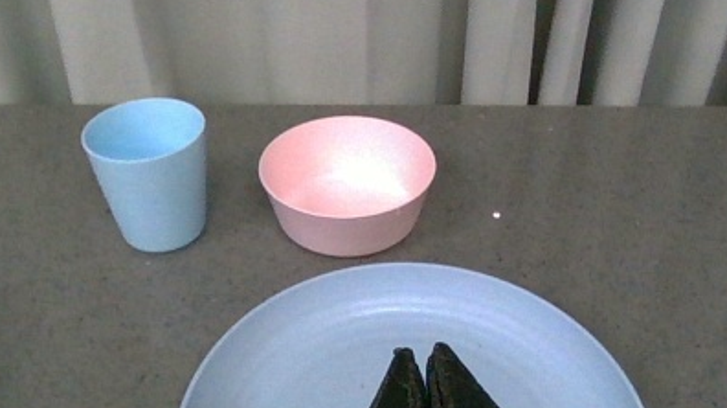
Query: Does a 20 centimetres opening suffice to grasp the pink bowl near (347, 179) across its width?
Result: yes
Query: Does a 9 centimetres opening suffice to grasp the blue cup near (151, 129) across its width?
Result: yes
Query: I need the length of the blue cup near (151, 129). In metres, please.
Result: about 0.102 metres
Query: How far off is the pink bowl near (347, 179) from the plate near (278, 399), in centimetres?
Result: about 20.3 centimetres
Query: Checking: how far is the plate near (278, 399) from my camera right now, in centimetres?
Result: about 38.4 centimetres
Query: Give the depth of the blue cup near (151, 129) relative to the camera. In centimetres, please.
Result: about 49.6 centimetres
